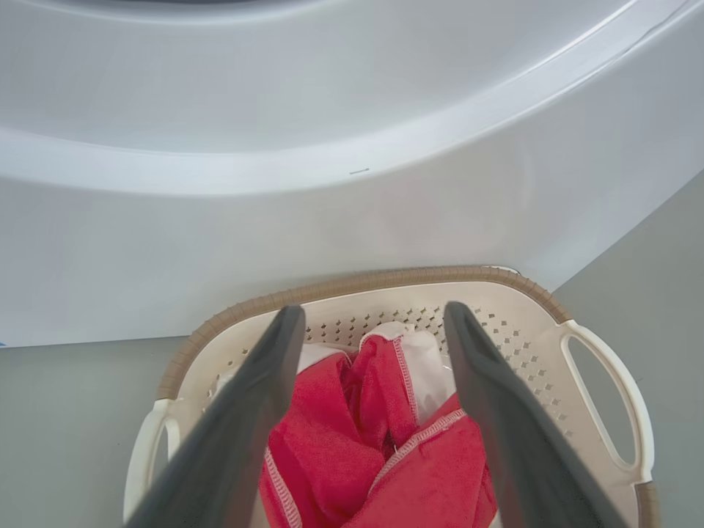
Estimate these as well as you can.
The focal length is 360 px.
Kindly provide the distance between point (234, 69) and point (152, 350).
A: 29.8 cm
B: 17.4 cm
C: 51.2 cm
D: 10.1 cm
A: 29.8 cm
Taking depth into account, what's the distance between point (591, 139) and point (480, 149)?
A: 5.8 cm
B: 13.1 cm
C: 8.7 cm
A: 5.8 cm
What's farther from the viewpoint: point (564, 207) or point (591, 139)?
A: point (591, 139)
B: point (564, 207)
B: point (564, 207)
What depth would a depth sensor at the camera report for point (480, 149)?
A: 9.0 cm
B: 31.6 cm
C: 59.3 cm
D: 16.9 cm
D: 16.9 cm
distance camera point (234, 69)
A: 13.8 cm
B: 49.9 cm
C: 26.3 cm
A: 13.8 cm
From this vantage point, how far off is point (19, 356)?
A: 55.3 cm
B: 33.3 cm
B: 33.3 cm
Compared with point (271, 368), is point (152, 350) farther from the camera?
A: Yes
B: No
A: Yes
